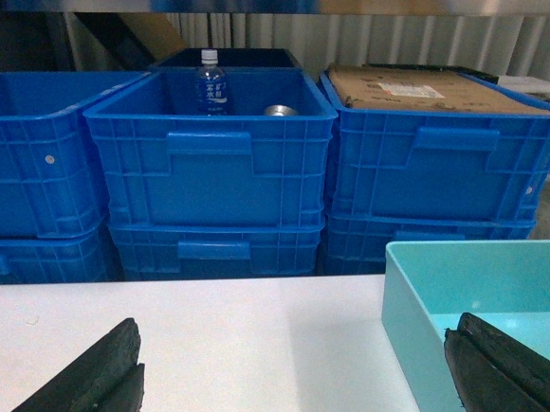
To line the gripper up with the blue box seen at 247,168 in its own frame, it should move 2.9 centimetres left and 10.4 centimetres down.
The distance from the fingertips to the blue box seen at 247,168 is 41.1 centimetres.
